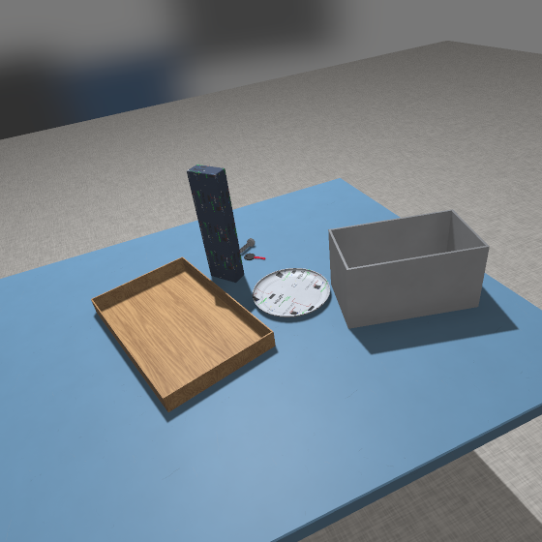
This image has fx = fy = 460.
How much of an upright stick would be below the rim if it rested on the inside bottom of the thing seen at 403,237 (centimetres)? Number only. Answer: 12.5
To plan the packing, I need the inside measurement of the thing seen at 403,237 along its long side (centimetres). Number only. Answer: 23.1
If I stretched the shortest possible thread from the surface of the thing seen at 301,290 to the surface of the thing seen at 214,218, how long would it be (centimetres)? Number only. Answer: 5.2
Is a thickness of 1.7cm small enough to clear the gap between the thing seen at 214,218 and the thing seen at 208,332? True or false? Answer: True.
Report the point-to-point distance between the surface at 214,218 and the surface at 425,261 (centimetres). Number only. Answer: 40.1
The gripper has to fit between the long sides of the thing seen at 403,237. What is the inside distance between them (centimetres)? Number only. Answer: 12.8
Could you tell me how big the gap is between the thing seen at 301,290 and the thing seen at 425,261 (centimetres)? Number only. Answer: 0.6
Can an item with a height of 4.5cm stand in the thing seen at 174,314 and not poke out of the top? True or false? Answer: False.
